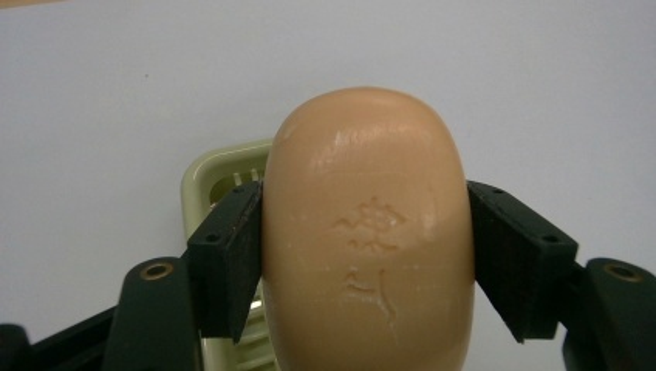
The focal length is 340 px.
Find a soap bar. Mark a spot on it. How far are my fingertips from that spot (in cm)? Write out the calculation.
Where the fingertips would meet: at (356, 207), depth ≈ 11.4 cm
Soap bar: at (367, 240), depth ≈ 7.5 cm
Forward = object depth − fingertip depth = 7.5 − 11.4 = -3.9 cm
Right of the fingertips ≈ -0.1 cm
Down from the fingertips ≈ 0.5 cm
Distance = √(forward² + right² + down²) = √((-3.9)² + (-0.1)² + 0.5²) = 3.9 cm
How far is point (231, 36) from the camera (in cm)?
23.8
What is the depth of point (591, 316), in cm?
5.8
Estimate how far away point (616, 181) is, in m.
0.21
